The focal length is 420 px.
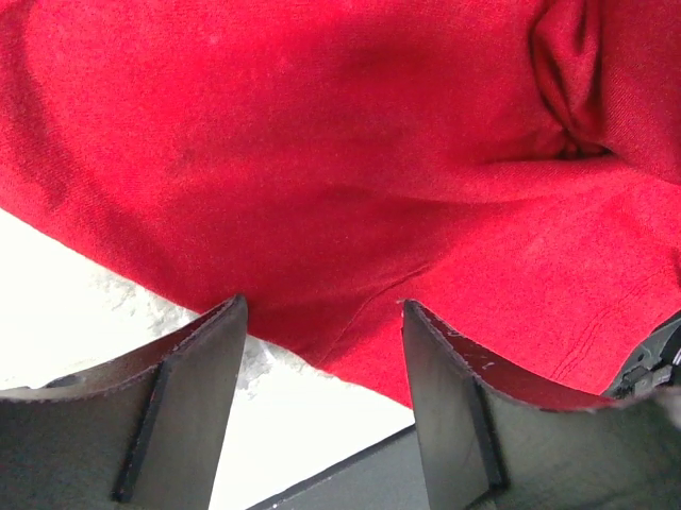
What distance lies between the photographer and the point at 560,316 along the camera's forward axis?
21.4cm

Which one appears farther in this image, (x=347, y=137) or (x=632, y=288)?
(x=632, y=288)

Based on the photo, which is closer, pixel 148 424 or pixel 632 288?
pixel 148 424

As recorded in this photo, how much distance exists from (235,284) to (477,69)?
4.06 inches

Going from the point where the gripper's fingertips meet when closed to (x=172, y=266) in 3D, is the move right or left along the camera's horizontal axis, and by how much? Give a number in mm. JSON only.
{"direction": "left", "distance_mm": 47}

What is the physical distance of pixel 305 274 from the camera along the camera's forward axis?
0.148 meters

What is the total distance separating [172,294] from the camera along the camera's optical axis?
0.137 m

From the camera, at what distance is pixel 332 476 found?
0.205 metres

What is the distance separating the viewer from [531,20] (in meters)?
0.126

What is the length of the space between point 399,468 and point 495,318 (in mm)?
96

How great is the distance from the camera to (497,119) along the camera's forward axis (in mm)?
141

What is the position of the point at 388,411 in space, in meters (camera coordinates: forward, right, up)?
(0.205, 0.025, -0.076)

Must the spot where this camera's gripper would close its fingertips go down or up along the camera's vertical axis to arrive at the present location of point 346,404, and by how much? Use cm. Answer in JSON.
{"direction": "down", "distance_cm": 5.0}

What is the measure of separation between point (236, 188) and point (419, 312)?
2.60 inches

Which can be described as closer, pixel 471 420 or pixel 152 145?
pixel 471 420

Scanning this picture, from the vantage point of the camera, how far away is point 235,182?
122 mm

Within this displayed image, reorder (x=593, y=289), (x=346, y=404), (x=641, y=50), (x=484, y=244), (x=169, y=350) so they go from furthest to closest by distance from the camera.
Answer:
(x=593, y=289), (x=346, y=404), (x=484, y=244), (x=641, y=50), (x=169, y=350)

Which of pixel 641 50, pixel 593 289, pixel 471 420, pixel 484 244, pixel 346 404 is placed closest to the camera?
pixel 471 420

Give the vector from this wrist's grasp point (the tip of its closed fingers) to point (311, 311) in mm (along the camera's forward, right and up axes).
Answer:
(11, -5, -3)

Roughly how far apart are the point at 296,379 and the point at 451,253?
8.3cm

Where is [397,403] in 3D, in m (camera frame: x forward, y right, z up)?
(0.205, 0.029, -0.072)

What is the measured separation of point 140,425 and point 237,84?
8.2 cm

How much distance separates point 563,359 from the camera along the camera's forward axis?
226 millimetres

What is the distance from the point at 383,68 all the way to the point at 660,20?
7.7 centimetres

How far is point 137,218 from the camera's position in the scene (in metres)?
0.121

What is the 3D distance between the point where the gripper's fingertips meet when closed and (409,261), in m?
0.038

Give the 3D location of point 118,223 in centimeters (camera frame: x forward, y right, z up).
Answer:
(12.0, -6.4, 1.0)
